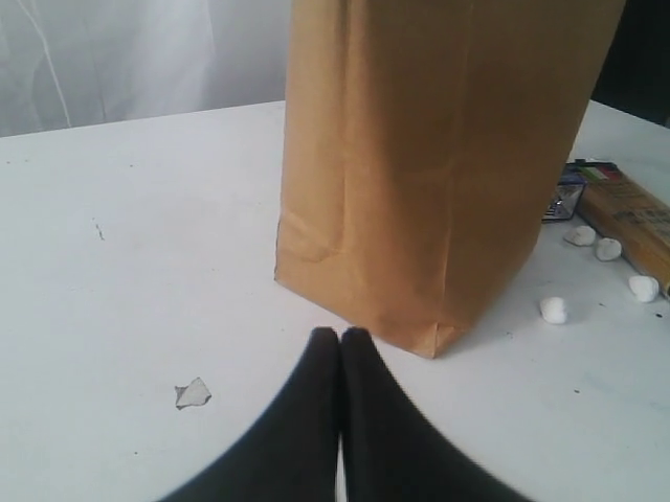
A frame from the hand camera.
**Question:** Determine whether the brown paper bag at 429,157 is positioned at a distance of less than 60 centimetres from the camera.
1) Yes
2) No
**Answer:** 1

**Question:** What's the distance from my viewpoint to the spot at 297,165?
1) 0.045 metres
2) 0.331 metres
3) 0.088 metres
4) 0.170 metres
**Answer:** 2

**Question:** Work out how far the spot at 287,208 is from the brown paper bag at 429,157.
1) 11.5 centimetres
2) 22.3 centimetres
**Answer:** 1

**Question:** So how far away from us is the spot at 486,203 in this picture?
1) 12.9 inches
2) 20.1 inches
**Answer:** 1

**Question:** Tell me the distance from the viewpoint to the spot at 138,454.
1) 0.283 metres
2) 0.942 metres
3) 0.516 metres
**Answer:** 1

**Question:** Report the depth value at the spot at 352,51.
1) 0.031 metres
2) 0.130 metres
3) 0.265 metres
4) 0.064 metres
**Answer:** 3

